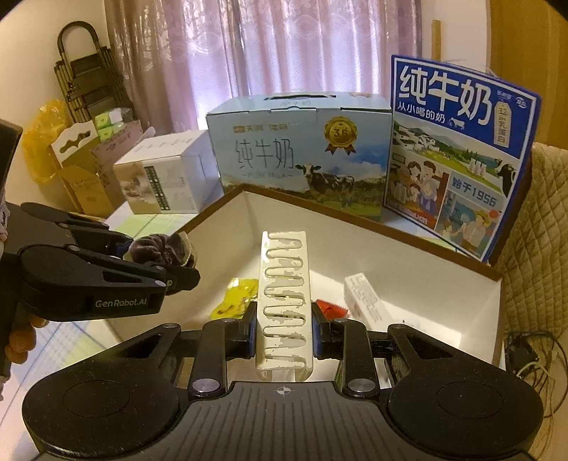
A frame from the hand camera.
How wide should I open the fingers to get around the white ribbed holder (mm)? Leave out the unit.
Answer: 25
What is the depth value of the white ribbed holder (mm)? Leave out the unit.
Answer: 109
Estimate the distance that separates the box at (x=320, y=148) and the white ribbed holder at (x=284, y=346). (in mm) Leave out the unit.
Answer: 321
